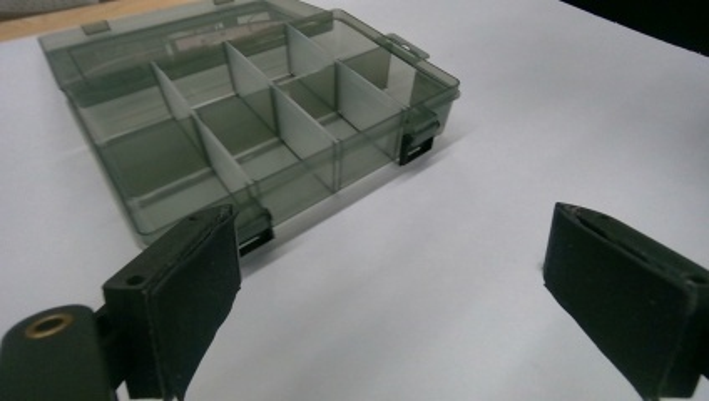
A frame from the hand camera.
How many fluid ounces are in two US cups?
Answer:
16 fluid ounces
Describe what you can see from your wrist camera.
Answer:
I see a translucent grey-green plastic organizer with several compartments, resting on a white surface with its lid open. Two dark gripper fingers stick into view at the lower left and lower right. Something dark also shows in the top right corner.
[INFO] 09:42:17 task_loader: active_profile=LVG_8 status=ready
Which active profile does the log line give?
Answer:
The active profile is LVG_8.
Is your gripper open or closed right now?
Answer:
My gripper is open, with a wide gap between its two fingers.
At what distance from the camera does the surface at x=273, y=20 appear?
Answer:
0.340 metres or so.
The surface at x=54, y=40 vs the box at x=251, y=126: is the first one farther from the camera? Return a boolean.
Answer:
True
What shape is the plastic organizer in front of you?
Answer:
The organizer is rectangular and shallow.
